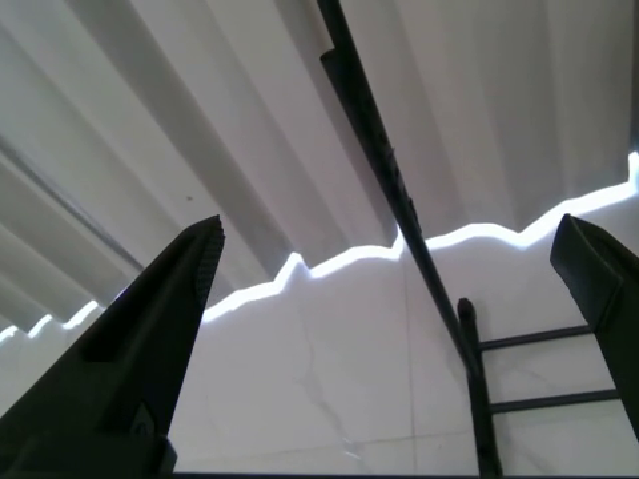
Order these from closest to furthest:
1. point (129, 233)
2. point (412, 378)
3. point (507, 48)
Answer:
1. point (507, 48)
2. point (412, 378)
3. point (129, 233)

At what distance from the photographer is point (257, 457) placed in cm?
95.6

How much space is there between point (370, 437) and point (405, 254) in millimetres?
467

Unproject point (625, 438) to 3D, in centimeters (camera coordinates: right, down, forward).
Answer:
(53.3, 34.8, 70.7)

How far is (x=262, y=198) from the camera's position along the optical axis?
3.556 feet

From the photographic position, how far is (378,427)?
0.886m

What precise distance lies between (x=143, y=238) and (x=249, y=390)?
0.491 metres

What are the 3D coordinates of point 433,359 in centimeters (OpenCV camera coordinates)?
(25.0, 26.6, 93.4)

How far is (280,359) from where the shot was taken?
3.613 ft

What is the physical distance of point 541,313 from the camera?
0.908 m

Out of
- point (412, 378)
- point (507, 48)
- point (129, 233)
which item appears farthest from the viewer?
point (129, 233)

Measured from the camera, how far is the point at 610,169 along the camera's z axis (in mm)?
878

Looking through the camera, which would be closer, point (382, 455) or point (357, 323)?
point (382, 455)

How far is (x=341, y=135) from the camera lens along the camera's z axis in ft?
3.125

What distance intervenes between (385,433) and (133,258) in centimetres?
85.0

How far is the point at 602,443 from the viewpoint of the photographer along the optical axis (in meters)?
0.714

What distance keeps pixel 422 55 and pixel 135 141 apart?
25.20 inches

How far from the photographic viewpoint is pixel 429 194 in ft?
3.351

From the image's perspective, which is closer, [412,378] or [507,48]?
[507,48]

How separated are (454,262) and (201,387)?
72.9 centimetres

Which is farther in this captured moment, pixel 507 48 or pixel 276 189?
pixel 276 189

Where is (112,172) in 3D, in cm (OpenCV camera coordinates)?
(-48.5, -15.8, 105.0)

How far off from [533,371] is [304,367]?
51.9 centimetres
